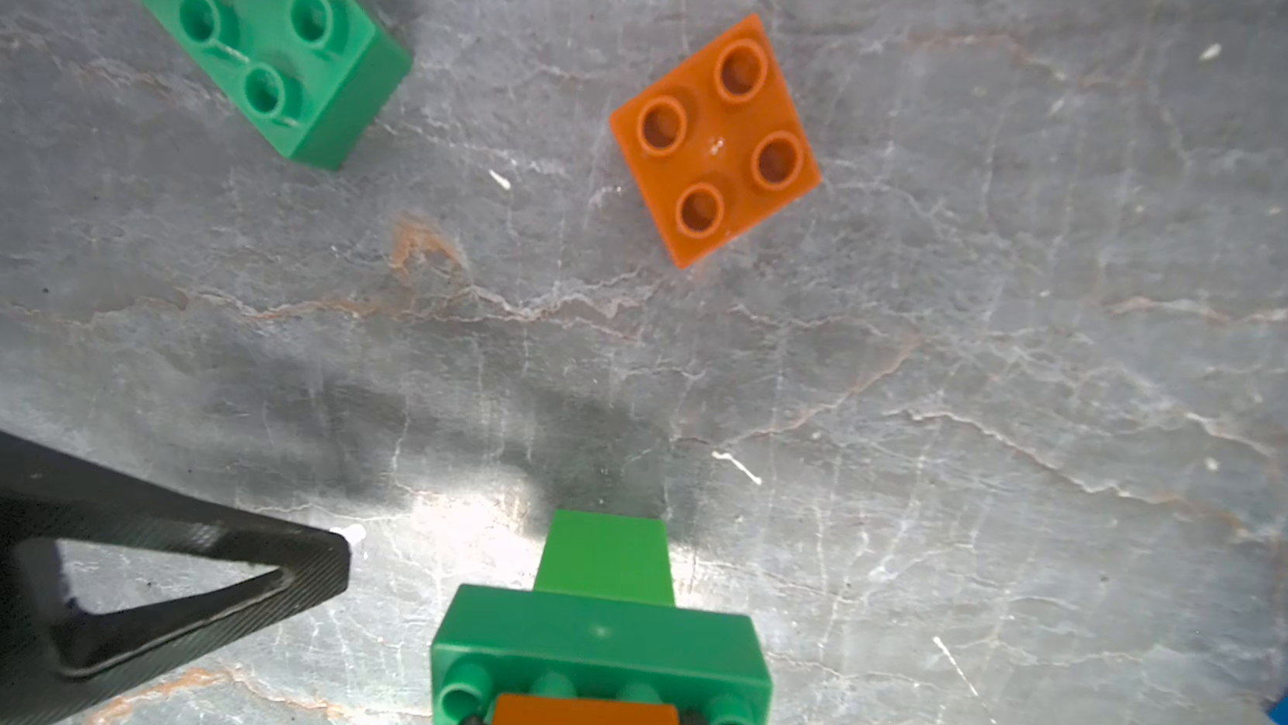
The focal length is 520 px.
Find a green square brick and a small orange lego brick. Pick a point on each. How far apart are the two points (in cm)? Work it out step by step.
Green square brick: at (604, 555), depth ≈ 12.9 cm
Small orange lego brick: at (707, 134), depth ≈ 10.3 cm
Difference in the image plane ≈ 8.5 cm
Depth difference = 12.9 - 10.3 = 2.6 cm
Straight-line distance = √(difference in the image plane² + depth difference²) = √(8.5² + 2.6²) = 8.9 cm
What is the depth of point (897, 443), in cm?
13.6
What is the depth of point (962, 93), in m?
0.112
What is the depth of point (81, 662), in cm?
11.6
